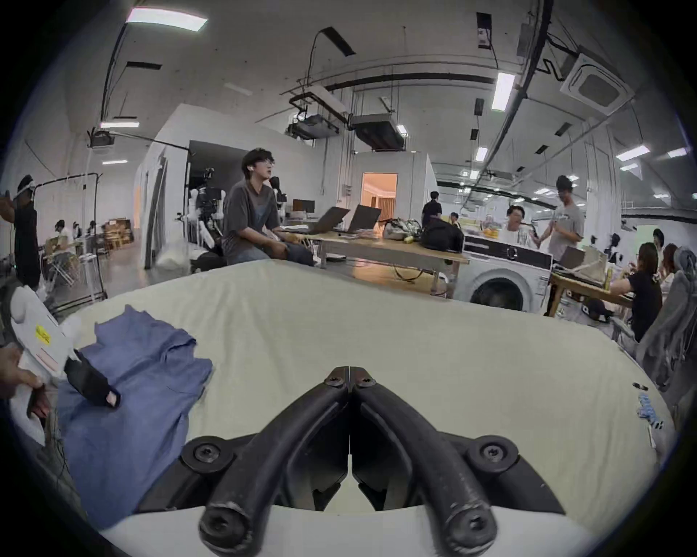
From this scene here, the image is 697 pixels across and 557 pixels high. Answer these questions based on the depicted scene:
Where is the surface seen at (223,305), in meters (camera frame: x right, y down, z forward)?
(-0.368, 0.078, 0.535)

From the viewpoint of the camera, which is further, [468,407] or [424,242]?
[424,242]

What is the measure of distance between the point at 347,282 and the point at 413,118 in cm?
773.2

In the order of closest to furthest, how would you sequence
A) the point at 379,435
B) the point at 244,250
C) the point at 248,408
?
the point at 379,435 → the point at 248,408 → the point at 244,250

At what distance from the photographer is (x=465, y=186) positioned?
6318 millimetres

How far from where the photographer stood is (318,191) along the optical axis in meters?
5.891

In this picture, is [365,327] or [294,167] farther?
[294,167]

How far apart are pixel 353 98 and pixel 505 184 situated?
6.151 meters

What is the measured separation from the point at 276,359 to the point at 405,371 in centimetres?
24.9

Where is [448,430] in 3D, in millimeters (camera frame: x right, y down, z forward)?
(147, 223, 226)

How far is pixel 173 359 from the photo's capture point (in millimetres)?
281

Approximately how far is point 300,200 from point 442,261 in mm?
4737

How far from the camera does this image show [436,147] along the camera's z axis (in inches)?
242.42

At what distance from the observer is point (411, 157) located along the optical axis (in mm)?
5233

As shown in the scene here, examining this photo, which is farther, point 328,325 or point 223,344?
point 328,325

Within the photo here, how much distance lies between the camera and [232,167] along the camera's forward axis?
358.6cm

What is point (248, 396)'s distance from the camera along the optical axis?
26.3 centimetres

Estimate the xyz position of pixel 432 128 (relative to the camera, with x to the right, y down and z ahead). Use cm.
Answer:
(307.7, -546.7, 582.0)

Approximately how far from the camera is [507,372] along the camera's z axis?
0.340 metres

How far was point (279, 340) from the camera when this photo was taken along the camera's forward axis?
1.386ft

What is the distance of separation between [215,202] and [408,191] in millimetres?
5037

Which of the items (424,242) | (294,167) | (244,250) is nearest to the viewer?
(424,242)

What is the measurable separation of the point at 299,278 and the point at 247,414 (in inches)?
26.75
